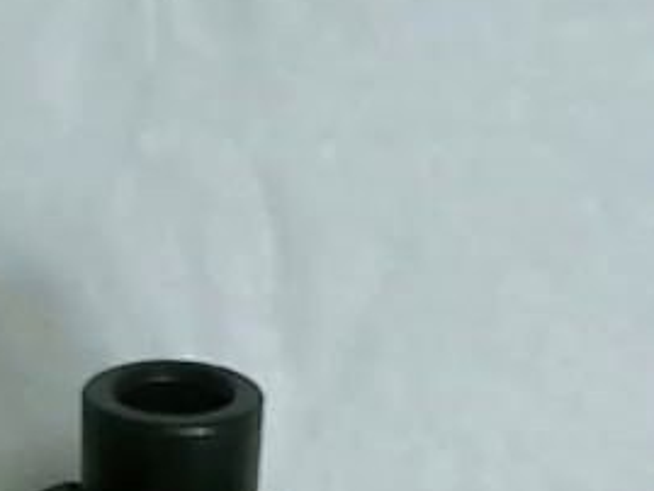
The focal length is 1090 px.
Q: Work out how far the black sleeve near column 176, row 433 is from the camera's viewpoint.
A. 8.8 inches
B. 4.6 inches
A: B
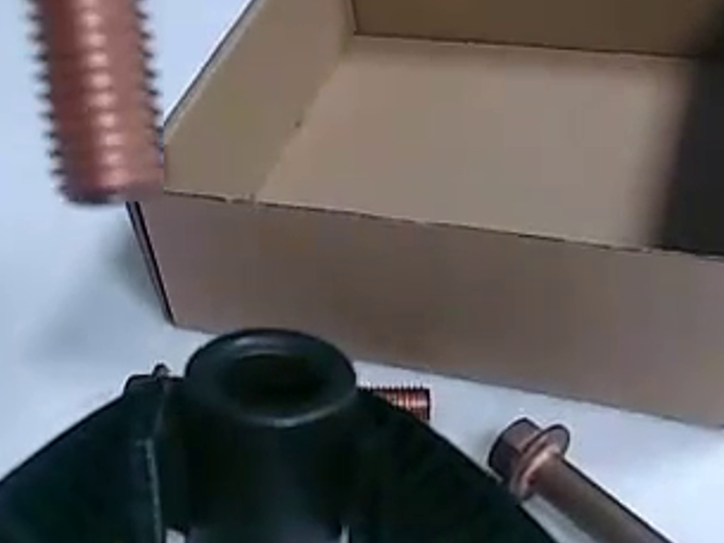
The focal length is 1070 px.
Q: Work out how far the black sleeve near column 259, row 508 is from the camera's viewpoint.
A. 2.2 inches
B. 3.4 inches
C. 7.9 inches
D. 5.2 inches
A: D
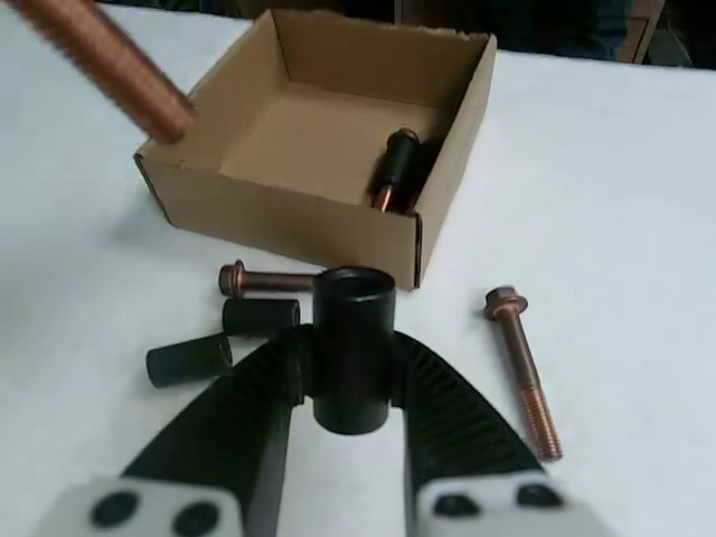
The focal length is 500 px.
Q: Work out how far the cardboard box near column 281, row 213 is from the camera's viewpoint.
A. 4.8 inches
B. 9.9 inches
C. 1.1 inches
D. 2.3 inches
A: B
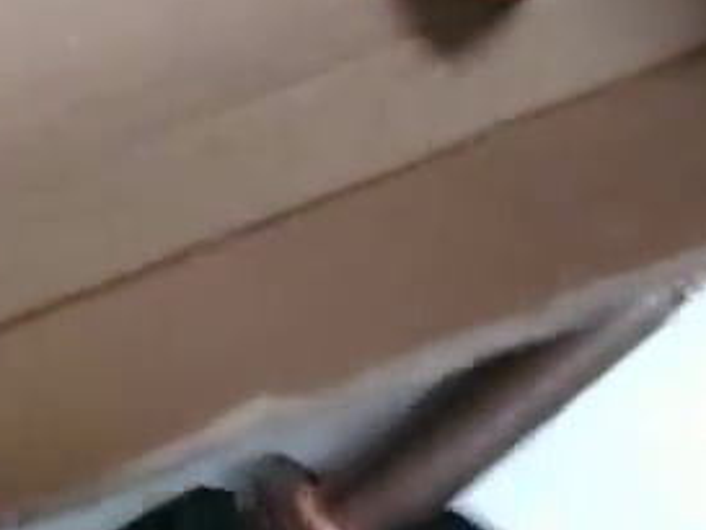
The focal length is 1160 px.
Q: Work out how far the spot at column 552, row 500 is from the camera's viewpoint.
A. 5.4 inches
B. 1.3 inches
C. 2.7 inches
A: A
